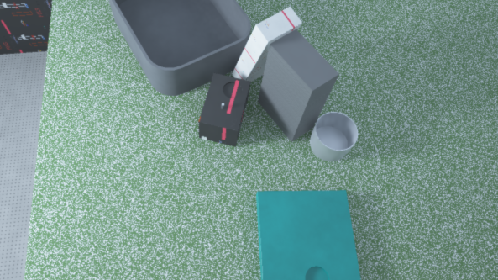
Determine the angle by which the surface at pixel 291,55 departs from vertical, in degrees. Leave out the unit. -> 90
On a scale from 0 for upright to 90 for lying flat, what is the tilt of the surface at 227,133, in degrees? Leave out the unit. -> 1
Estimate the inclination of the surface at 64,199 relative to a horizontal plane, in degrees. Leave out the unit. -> 0
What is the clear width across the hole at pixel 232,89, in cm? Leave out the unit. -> 3.4
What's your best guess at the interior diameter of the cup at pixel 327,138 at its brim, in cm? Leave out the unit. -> 7.1
